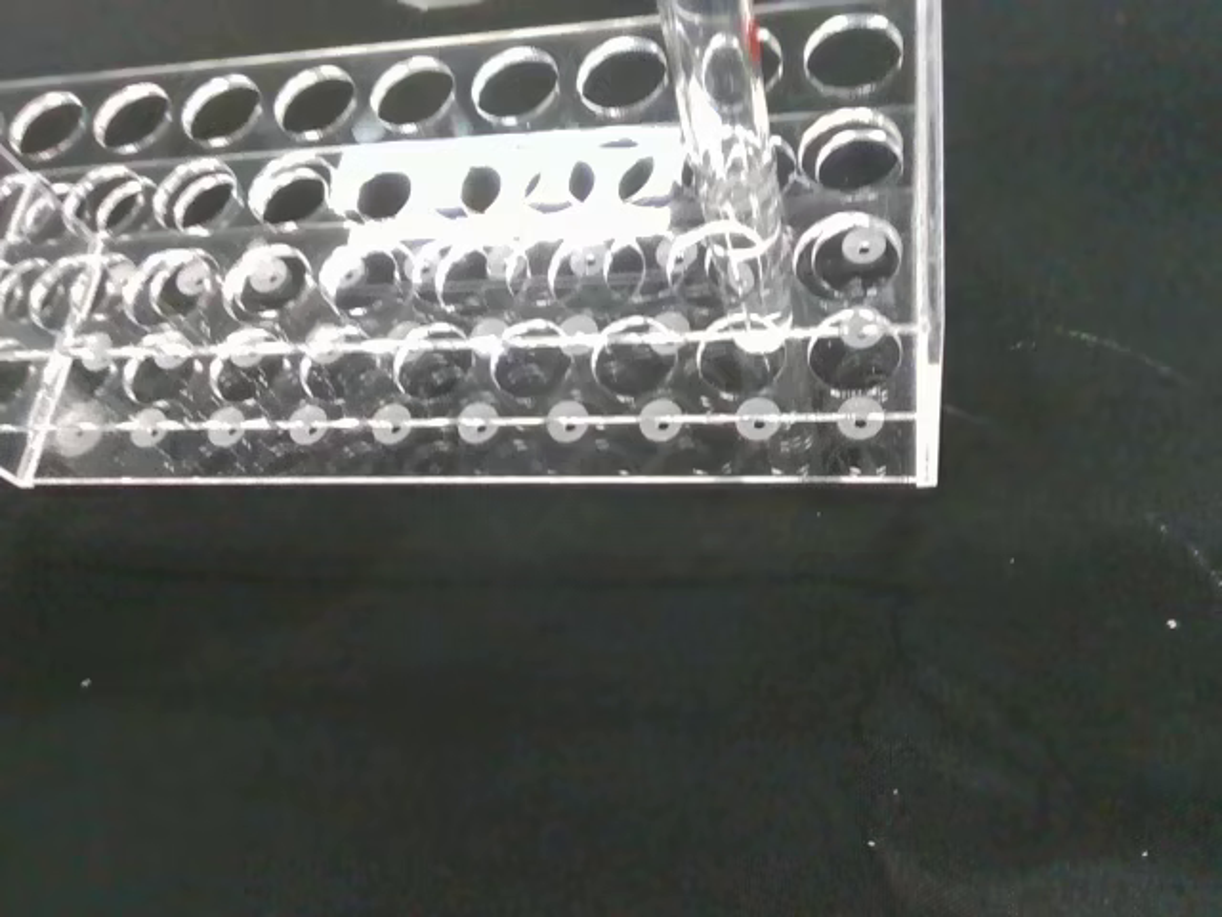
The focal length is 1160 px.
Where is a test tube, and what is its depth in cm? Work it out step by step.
Position in the image: (711, 33)
Opposite edges: (694, 167), (771, 156)
Apparent size = sqrt((771 - 694)^2 + (167 - 156)^2) = 78 px
Actual size: about 1.5 cm
Depth = focal length * actual size / apparent size = 1160 * 1.5 / 78 = 22.3 cm
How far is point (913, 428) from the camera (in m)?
0.24
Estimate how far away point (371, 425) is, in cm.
28.5
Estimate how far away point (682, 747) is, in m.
0.25
